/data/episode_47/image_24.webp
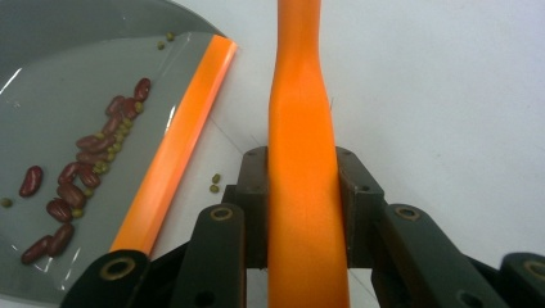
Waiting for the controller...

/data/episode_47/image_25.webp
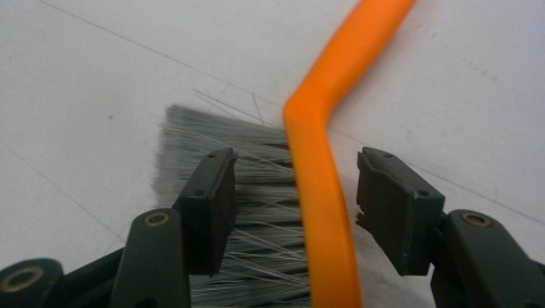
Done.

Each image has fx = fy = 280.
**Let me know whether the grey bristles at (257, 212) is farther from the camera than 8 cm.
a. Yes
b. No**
a. Yes

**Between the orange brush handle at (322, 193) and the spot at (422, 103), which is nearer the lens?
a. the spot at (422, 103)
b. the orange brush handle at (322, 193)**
b. the orange brush handle at (322, 193)

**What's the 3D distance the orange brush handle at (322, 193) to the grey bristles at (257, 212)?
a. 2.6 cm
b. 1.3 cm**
a. 2.6 cm

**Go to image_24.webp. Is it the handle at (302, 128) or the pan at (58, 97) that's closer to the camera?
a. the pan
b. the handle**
b. the handle

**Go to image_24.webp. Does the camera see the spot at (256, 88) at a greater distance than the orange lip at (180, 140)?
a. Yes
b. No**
a. Yes

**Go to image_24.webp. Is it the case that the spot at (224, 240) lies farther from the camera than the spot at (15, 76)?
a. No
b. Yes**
a. No

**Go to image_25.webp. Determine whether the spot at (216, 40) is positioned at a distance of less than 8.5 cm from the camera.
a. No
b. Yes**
a. No

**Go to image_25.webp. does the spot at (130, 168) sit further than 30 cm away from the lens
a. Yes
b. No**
b. No

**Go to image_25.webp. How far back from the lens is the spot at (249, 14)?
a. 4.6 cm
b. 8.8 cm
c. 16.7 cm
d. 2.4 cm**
c. 16.7 cm

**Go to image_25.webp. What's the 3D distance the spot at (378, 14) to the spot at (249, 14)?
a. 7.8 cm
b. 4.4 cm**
a. 7.8 cm

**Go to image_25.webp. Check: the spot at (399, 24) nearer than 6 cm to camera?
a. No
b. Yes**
a. No

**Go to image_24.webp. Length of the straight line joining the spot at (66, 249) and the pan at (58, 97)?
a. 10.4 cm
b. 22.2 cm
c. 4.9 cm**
a. 10.4 cm

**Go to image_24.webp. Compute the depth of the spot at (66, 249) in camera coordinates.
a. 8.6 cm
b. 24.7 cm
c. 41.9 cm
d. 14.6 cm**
d. 14.6 cm

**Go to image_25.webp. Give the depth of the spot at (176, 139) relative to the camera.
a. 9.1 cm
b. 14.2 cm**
b. 14.2 cm

